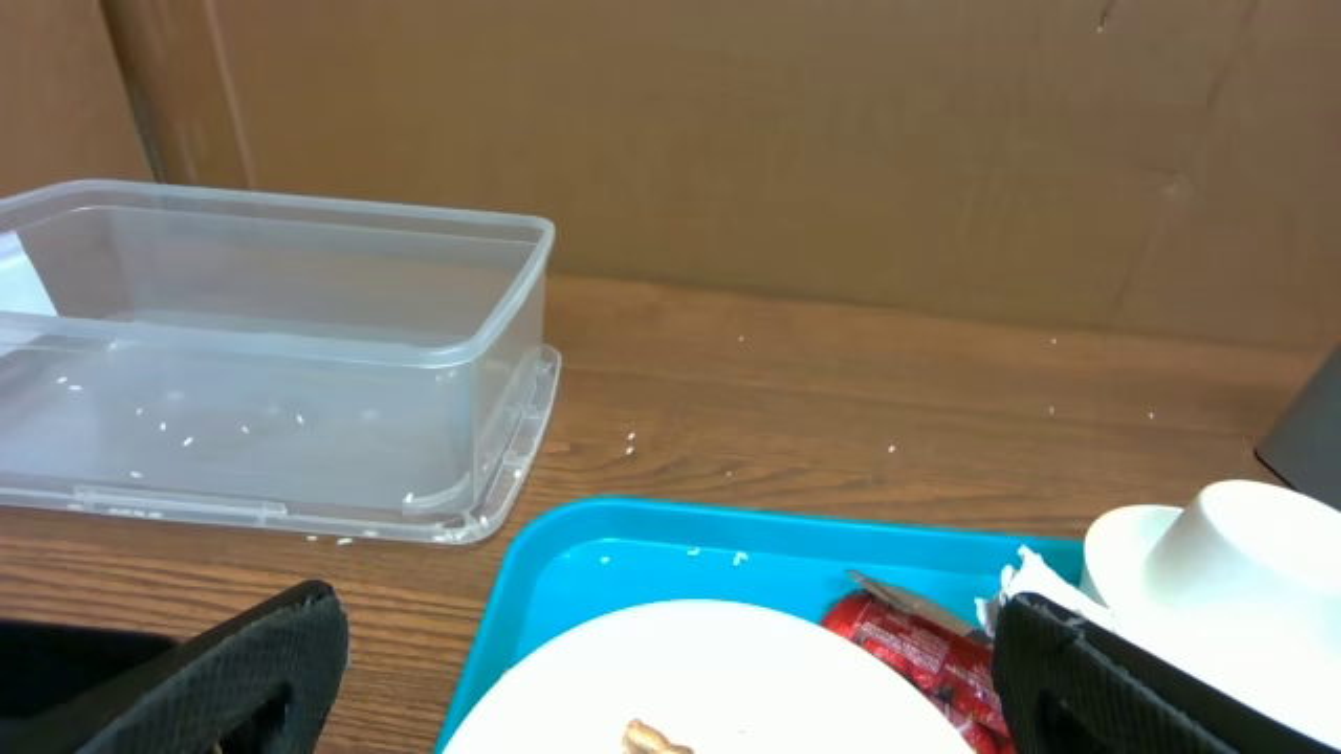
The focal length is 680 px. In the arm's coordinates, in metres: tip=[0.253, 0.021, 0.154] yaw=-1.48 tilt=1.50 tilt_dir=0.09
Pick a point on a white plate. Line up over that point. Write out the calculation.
White plate: at (723, 671)
Where the gripper would land: below the image
Offset right in the image ~ 0.033 m
Offset up in the image ~ 0.104 m
Image right, in the arm's axes = (cos(yaw), sin(yaw)) = (cos(-1.48), sin(-1.48)) = (0.091, -0.996)
Image up, in the arm's axes = (-sin(yaw), cos(yaw)) = (0.996, 0.091)
Move = offset right * image right + offset up * image up = 0.033 * (0.091, -0.996) + 0.104 * (0.996, 0.091) = (0.107, -0.023) m
New position = tip + move = (0.253, 0.021) + (0.107, -0.023) = (0.360, -0.002) m
Distance to move = sqrt(0.107**2 + (-0.023)**2) = 0.109 m
Lined up already (within 0.02 m)? 0.109 >= 0.02, so no
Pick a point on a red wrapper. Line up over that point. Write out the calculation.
Red wrapper: at (937, 658)
Where the gripper would land: below the image
Offset right in the image ~ 0.120 m
Offset up in the image ~ 0.115 m
Image right, in the arm's axes = (cos(yaw), sin(yaw)) = (cos(-1.48), sin(-1.48)) = (0.091, -0.996)
Image up, in the arm's axes = (-sin(yaw), cos(yaw)) = (0.996, 0.091)
Move = offset right * image right + offset up * image up = 0.120 * (0.091, -0.996) + 0.115 * (0.996, 0.091) = (0.125, -0.109) m
New position = tip + move = (0.253, 0.021) + (0.125, -0.109) = (0.378, -0.088) m
Distance to move = sqrt(0.125**2 + (-0.109)**2) = 0.166 m
Lined up already (within 0.02 m)? 0.166 >= 0.02, so no
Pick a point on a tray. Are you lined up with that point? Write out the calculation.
Tray: at (612, 553)
Where the gripper would land: below the image
Offset right in the image ~ -0.015 m
Offset up in the image ~ 0.176 m
Image right, in the arm's axes = (cos(yaw), sin(yaw)) = (cos(-1.48), sin(-1.48)) = (0.091, -0.996)
Image up, in the arm's axes = (-sin(yaw), cos(yaw)) = (0.996, 0.091)
Move = offset right * image right + offset up * image up = -0.015 * (0.091, -0.996) + 0.176 * (0.996, 0.091) = (0.174, 0.031) m
New position = tip + move = (0.253, 0.021) + (0.174, 0.031) = (0.427, 0.052) m
Distance to move = sqrt(0.174**2 + 0.031**2) = 0.177 m
Lined up (within 0.02 m)? 0.177 >= 0.02, so no
